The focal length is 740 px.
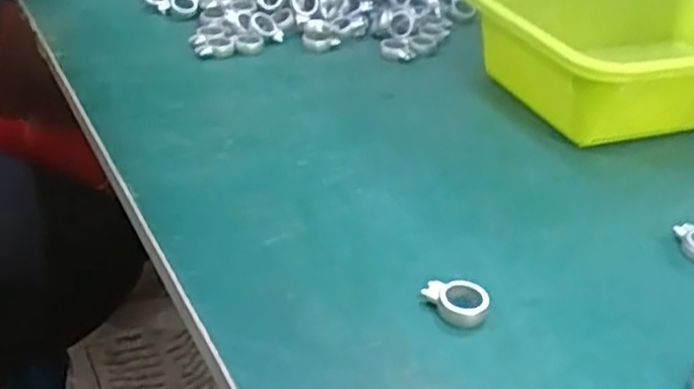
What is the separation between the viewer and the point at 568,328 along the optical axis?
15.15 inches

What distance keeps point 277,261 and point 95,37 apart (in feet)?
1.218

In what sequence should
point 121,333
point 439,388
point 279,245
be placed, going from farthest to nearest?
1. point 121,333
2. point 279,245
3. point 439,388

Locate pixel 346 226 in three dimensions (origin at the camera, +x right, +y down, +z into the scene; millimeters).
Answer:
(-1, 19, 445)

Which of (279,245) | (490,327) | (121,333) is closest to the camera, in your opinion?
(490,327)

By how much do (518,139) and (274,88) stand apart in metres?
0.196

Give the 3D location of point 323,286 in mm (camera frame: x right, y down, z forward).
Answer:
(-13, 50, 400)

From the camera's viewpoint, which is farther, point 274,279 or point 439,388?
point 274,279

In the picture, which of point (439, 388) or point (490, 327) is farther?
point (490, 327)

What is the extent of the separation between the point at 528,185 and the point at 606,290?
109mm

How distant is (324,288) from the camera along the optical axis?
0.398m

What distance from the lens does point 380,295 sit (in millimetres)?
395

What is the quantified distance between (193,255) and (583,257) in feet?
0.746

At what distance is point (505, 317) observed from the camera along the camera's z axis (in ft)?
1.274

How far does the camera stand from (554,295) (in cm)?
40.8

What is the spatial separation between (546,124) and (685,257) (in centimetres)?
15.8

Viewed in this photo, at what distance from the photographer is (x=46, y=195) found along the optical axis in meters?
0.750

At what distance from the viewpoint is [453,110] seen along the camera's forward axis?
0.589 m

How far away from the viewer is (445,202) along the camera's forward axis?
19.12 inches

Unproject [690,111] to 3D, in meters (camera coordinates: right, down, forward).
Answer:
(0.254, -0.061, 0.553)

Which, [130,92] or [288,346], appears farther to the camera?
[130,92]

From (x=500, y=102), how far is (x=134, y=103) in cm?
28.8

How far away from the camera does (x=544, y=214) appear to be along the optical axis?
1.564 feet
